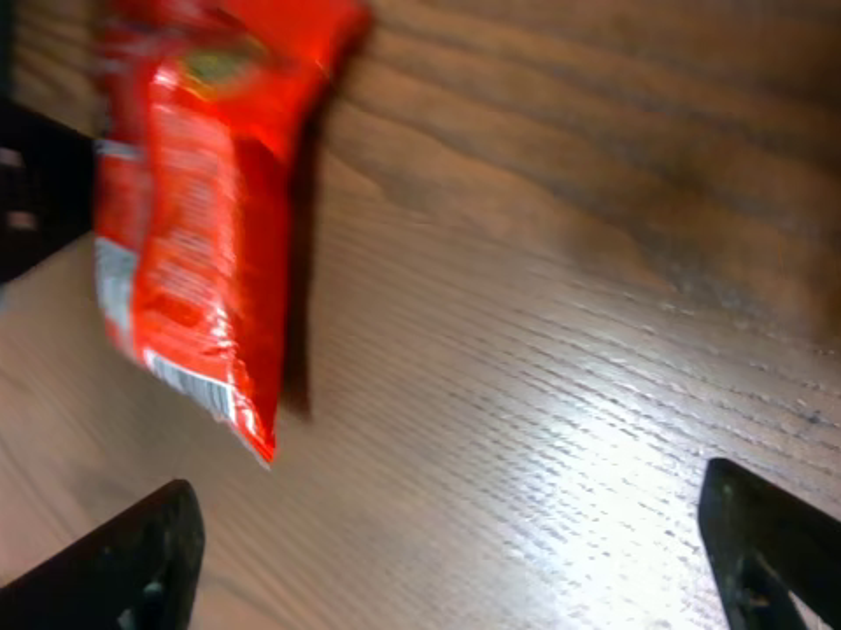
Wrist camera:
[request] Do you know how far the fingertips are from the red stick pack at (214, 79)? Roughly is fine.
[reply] 14 cm
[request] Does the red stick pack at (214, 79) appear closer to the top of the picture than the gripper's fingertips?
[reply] yes
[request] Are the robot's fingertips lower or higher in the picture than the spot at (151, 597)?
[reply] higher
